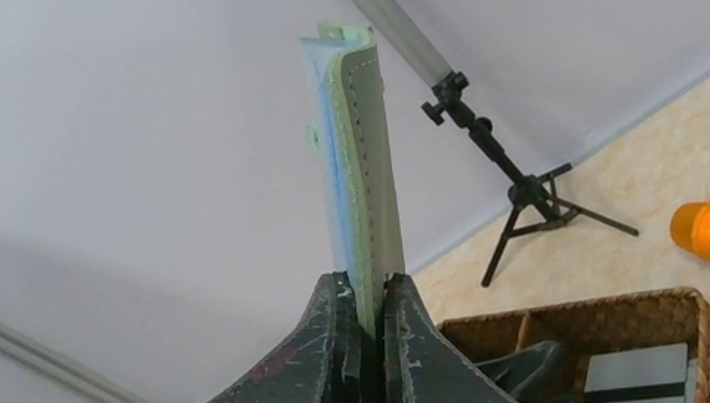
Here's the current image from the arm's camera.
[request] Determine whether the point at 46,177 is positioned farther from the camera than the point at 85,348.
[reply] No
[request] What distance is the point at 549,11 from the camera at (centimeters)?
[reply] Around 65.5 centimetres
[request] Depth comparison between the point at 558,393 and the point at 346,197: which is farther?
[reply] The point at 558,393
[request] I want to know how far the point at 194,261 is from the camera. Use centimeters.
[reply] Around 90.2 centimetres
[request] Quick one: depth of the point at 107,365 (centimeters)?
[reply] Around 105.0 centimetres
